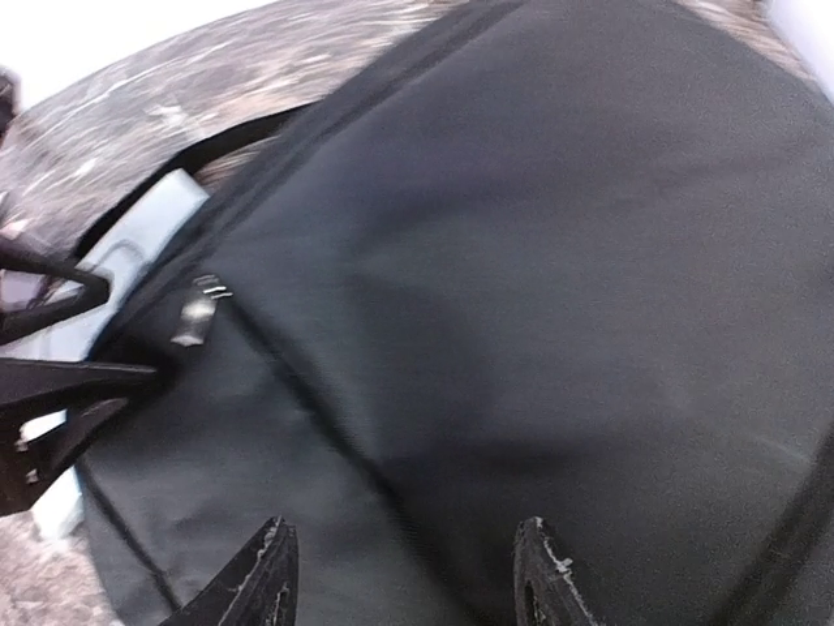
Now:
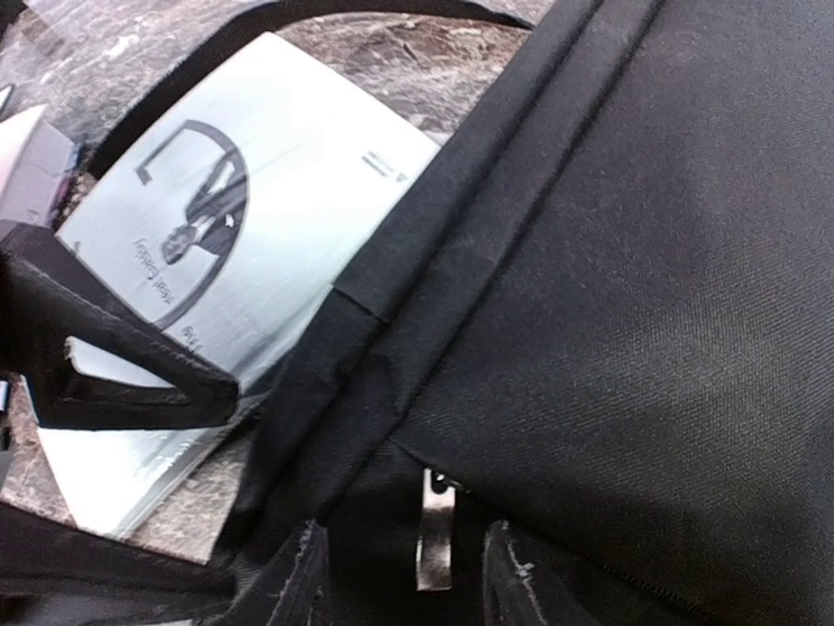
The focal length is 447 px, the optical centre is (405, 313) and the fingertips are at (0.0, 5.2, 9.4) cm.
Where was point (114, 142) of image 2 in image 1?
[76, 251]
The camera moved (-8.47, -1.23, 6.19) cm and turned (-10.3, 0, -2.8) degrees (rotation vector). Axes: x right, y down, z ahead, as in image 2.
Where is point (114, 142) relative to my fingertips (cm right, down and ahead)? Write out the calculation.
Match in image 1: (76, 251)
Lens distortion: too large to triangulate
Depth by eye ≈ 20.3 cm
Right of the camera ≈ -16.5 cm
Down from the camera ≈ -9.7 cm
From the fingertips = (right, down, depth) − fingertips = (-16.5, -9.7, 20.3) − (0.0, 5.2, 9.4) = (-16.5, -14.9, 10.9) cm
Between the fingers? no
